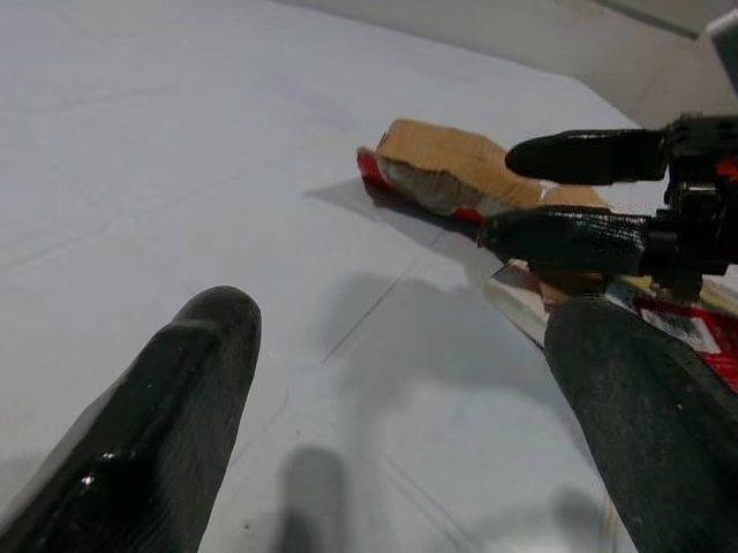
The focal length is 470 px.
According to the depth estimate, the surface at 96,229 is 8 inches from the camera.
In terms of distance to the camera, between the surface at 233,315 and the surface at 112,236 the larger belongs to the surface at 112,236.
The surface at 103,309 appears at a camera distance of 7 inches.
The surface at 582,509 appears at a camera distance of 6 inches.
